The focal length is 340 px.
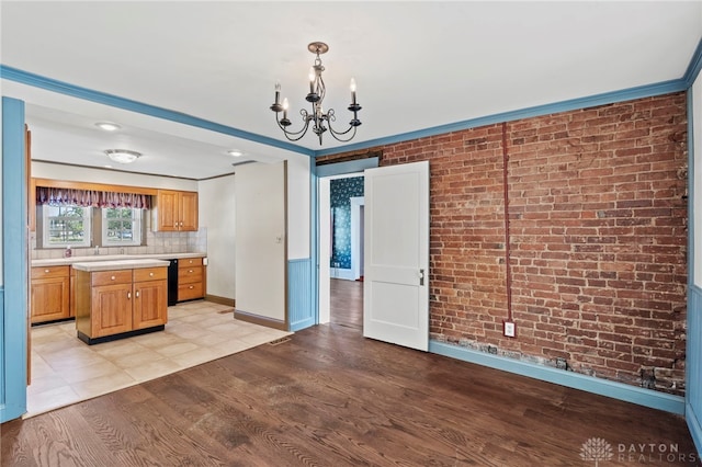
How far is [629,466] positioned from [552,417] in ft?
1.76

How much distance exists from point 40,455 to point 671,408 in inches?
173

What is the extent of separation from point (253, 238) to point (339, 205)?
16.1 ft

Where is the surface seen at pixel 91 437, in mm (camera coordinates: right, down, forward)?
(-1745, 1376, 2311)

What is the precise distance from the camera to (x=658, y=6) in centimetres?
177

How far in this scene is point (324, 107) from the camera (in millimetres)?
3199

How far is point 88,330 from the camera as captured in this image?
13.5 feet

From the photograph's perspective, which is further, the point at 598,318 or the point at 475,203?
the point at 475,203

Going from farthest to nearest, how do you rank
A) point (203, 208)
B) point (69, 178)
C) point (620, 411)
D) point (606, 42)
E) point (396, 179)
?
point (203, 208), point (69, 178), point (396, 179), point (620, 411), point (606, 42)

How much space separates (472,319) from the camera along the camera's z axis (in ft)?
11.9

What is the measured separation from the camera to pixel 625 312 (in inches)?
112

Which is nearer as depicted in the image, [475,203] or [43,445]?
[43,445]

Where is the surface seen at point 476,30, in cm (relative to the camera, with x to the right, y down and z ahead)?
(73, -118, 199)

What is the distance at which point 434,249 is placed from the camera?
3902 millimetres

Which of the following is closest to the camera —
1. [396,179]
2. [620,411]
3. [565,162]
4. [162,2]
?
[162,2]

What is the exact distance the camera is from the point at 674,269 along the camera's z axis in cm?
266

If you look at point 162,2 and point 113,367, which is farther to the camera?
point 113,367

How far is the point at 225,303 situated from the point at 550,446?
5502 millimetres

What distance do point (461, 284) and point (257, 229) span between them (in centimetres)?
299

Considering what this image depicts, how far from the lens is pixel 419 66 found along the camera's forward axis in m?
2.41

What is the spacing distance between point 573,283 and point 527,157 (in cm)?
124

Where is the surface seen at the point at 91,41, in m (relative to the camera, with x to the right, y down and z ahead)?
(-1.58, -1.18, 2.10)

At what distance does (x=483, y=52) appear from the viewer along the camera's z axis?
222 cm
